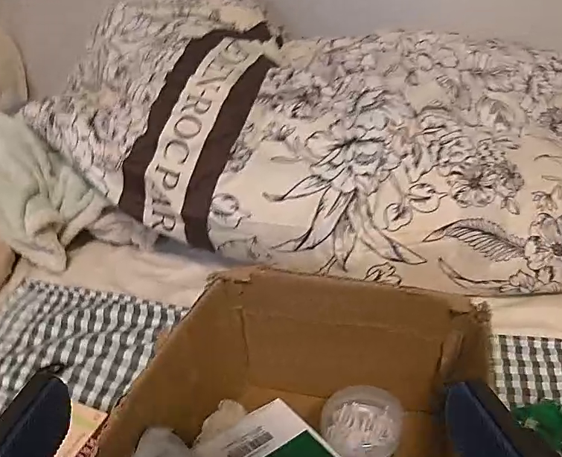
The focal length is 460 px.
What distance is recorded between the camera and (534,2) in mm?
978

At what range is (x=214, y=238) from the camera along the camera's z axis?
0.574 m

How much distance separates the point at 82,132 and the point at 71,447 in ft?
1.429

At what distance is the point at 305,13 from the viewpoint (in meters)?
1.168

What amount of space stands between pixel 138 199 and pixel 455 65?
1.803 ft

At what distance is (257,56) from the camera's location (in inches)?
26.73

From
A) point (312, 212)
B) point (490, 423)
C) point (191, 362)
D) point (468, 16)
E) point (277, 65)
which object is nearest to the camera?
point (490, 423)

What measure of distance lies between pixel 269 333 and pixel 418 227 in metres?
0.232

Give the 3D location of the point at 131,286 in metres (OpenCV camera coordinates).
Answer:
(-0.213, 0.081, 0.627)

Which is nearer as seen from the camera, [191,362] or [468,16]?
[191,362]

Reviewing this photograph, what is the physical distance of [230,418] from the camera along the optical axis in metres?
0.366

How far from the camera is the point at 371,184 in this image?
1.809 feet

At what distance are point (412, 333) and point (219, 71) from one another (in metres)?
0.428

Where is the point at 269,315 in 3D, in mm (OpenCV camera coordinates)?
(-10, 77, 405)

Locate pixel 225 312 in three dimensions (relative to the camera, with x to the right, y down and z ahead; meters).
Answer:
(-0.048, 0.073, 0.393)

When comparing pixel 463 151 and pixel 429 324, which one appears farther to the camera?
pixel 463 151

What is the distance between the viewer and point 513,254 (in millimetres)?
522

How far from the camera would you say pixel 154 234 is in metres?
0.695

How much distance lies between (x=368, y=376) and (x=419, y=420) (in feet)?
0.235

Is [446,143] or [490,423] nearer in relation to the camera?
[490,423]

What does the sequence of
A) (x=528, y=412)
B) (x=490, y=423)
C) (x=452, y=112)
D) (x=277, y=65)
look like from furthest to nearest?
(x=277, y=65) → (x=452, y=112) → (x=528, y=412) → (x=490, y=423)

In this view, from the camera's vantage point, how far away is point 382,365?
394mm

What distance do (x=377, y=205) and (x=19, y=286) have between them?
1.721ft
